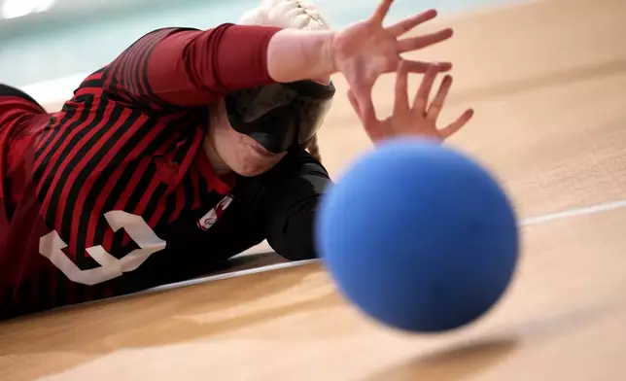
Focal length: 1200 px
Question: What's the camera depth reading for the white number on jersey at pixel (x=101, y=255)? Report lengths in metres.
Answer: 2.17

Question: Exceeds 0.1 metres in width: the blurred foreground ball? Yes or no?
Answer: Yes

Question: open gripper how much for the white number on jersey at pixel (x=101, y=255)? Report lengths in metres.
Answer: 0.12

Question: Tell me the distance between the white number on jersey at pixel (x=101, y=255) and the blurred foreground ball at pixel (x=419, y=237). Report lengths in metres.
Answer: 0.92

